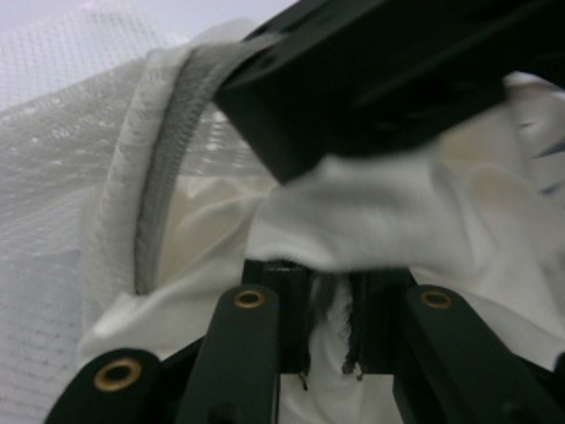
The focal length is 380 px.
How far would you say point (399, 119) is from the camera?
3.10 inches

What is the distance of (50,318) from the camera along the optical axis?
0.178 metres

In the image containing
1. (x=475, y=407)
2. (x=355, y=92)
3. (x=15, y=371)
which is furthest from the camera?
(x=15, y=371)

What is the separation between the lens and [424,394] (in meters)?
0.065

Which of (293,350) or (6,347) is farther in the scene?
(6,347)

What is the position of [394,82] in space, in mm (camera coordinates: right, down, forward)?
(20, -23, 68)

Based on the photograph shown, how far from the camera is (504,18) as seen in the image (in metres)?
0.073

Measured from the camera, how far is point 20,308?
0.588ft

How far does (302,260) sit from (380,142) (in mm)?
31

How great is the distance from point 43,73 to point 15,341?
0.630 ft

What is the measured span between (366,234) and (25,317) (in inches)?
6.80

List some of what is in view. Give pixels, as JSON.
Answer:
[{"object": "white garment", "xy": [408, 212]}]

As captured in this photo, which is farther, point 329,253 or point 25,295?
point 25,295

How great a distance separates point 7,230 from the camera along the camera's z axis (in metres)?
0.186

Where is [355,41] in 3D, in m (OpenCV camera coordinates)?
(0.012, -0.028, 0.062)

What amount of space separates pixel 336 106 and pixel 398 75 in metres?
0.013

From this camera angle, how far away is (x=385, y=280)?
7.6 cm

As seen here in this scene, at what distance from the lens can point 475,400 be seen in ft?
0.156
